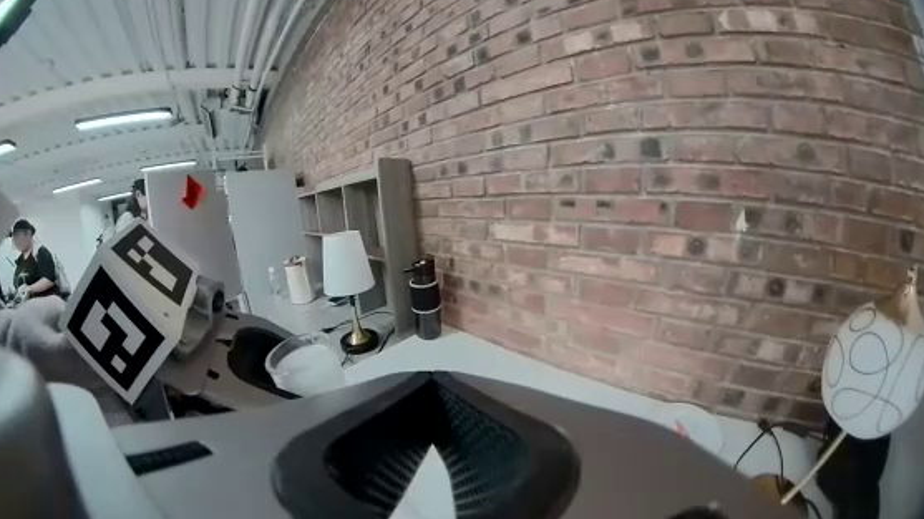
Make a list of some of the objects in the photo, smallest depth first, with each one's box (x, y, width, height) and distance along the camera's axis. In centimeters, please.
clear plastic container: [265, 332, 80, 64]; 16.7 cm
white table lamp: [323, 230, 55, 125]; 70.8 cm
black bottle: [405, 257, 36, 83]; 74.1 cm
gray wooden shelf: [297, 158, 123, 177]; 101.1 cm
white cylindrical container: [284, 257, 31, 46]; 116.0 cm

